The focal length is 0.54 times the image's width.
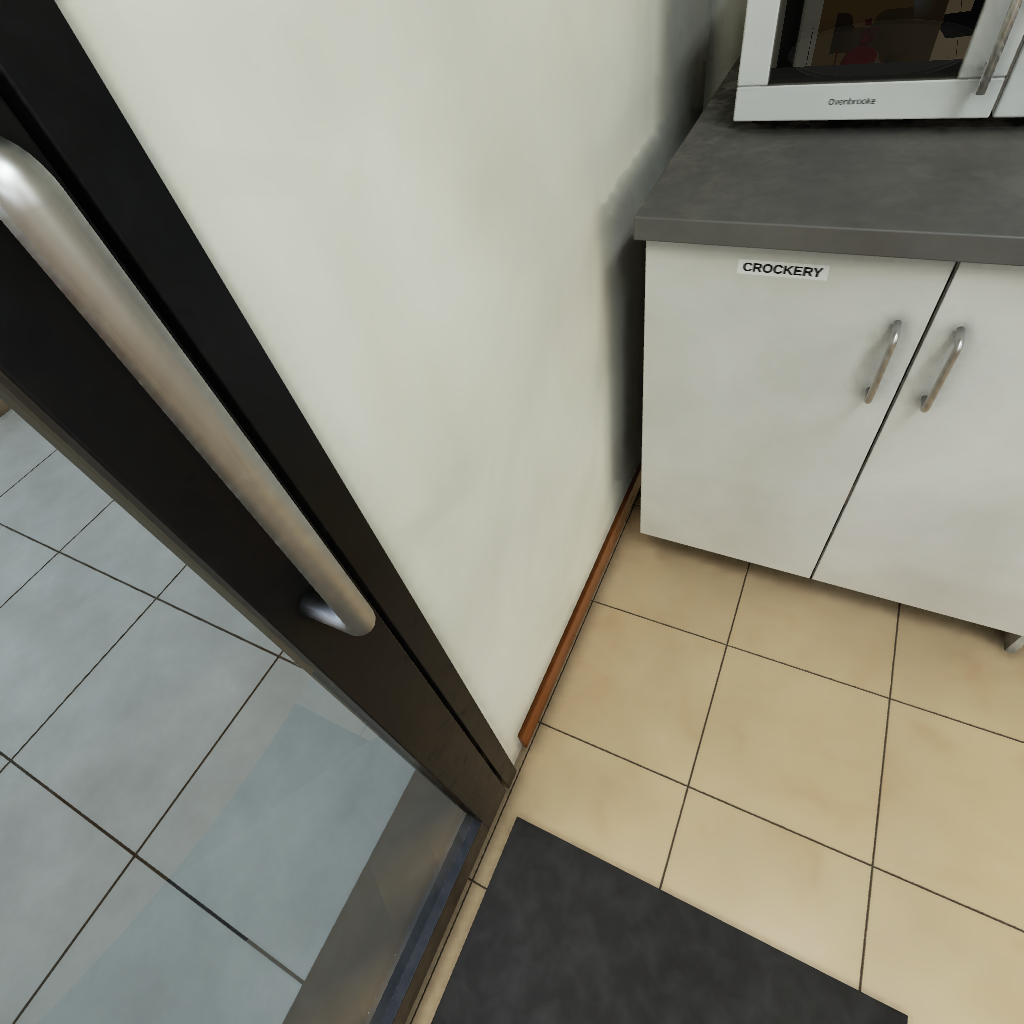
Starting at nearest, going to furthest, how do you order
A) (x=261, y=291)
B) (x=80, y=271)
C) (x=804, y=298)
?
(x=80, y=271) < (x=261, y=291) < (x=804, y=298)

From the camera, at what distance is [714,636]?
1.348m

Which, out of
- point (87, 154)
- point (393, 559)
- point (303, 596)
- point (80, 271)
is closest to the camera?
point (80, 271)

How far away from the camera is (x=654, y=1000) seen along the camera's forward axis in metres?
0.969

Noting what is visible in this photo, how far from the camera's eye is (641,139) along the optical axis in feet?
3.191

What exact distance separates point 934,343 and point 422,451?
0.730 metres

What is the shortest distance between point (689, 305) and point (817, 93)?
0.350 m

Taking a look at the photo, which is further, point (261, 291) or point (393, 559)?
point (393, 559)

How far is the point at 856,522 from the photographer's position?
3.632 feet

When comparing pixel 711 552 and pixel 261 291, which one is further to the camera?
pixel 711 552

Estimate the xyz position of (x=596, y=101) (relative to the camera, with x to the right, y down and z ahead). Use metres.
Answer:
(0.115, -0.560, 0.777)

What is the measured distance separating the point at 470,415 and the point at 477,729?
54.4 cm

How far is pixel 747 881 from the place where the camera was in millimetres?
1051

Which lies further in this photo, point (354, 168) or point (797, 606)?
point (797, 606)

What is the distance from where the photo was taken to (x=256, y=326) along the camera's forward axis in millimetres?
389

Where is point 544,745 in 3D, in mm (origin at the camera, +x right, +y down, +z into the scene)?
(72, 516, 1259)

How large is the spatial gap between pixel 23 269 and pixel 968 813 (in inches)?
58.96

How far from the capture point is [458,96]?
517 mm

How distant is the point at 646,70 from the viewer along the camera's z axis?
0.913 metres

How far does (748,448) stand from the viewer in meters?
1.084

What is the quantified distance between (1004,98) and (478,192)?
0.767 metres

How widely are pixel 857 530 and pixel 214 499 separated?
1151 mm

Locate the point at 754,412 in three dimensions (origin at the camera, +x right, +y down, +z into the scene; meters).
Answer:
(0.432, -0.177, 1.015)
